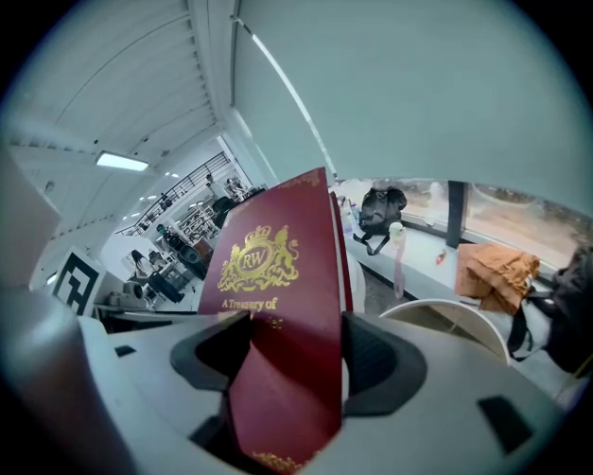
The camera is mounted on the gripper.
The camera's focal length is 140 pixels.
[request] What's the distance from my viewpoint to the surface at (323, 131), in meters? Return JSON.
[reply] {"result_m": 0.869}
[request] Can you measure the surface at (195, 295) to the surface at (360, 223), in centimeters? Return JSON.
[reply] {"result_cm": 319.8}
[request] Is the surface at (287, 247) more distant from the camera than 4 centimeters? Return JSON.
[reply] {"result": true}
